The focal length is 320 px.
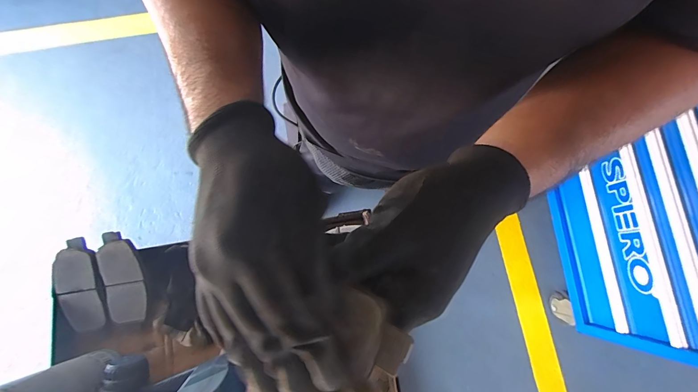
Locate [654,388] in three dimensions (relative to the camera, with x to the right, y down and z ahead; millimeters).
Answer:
(1252, 788, 1316)

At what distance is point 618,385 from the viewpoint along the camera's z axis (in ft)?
4.440

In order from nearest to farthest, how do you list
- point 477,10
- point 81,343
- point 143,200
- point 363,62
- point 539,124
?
point 477,10 → point 539,124 → point 363,62 → point 81,343 → point 143,200

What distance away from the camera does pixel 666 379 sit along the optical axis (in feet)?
4.313

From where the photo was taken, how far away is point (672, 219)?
736 millimetres

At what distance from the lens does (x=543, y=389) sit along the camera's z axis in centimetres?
119.1

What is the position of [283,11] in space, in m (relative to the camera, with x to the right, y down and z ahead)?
(-0.047, -0.133, 0.232)

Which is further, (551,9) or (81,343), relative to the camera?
(81,343)

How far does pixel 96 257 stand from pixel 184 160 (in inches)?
39.77

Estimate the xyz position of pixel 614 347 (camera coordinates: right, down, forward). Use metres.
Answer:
(1.147, 0.656, 1.388)

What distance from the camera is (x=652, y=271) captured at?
2.620 feet

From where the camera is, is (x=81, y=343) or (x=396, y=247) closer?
(x=396, y=247)

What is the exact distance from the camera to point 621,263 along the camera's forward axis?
2.911 feet

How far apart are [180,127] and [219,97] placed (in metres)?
1.476

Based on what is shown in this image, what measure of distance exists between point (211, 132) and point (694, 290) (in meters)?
1.013

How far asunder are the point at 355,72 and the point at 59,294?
51.0 cm

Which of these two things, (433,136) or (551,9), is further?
(433,136)

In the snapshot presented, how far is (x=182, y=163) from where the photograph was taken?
4.510 feet

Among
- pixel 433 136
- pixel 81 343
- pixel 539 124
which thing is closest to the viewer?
pixel 539 124

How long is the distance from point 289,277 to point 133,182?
1.469 meters

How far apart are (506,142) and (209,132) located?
19.0cm

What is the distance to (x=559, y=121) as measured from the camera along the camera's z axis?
0.212 meters

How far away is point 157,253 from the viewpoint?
1.509 ft
